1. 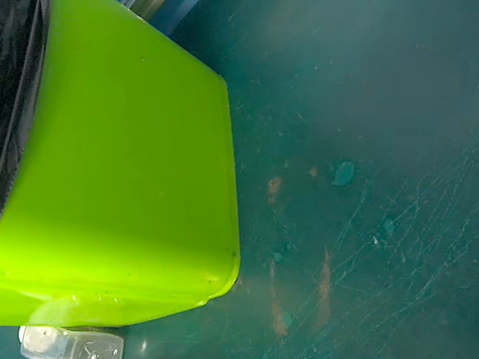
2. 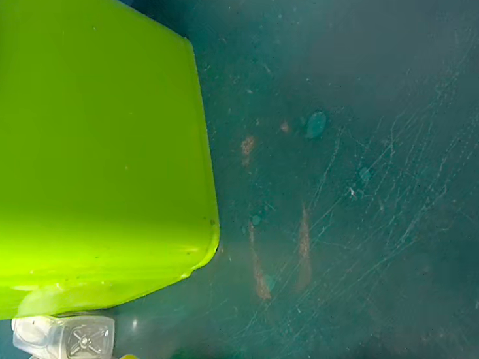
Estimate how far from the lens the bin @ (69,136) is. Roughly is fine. 31 centimetres
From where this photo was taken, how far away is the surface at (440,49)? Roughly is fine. 27 centimetres
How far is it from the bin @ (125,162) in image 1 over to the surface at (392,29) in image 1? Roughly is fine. 24 centimetres
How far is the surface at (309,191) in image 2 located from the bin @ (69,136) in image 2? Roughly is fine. 18 centimetres
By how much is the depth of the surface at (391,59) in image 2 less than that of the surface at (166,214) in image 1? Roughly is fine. 6 centimetres
